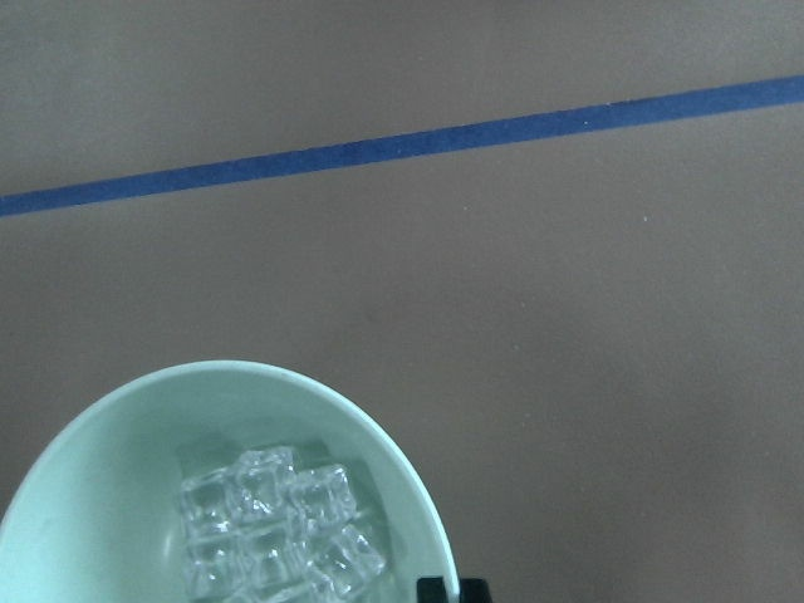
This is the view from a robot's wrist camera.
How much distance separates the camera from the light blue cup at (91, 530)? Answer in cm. about 19.5 centimeters
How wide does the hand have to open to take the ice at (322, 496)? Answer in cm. about 2.1 centimeters
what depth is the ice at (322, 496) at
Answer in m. about 0.202 meters
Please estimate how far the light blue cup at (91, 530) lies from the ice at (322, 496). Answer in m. about 0.078 meters
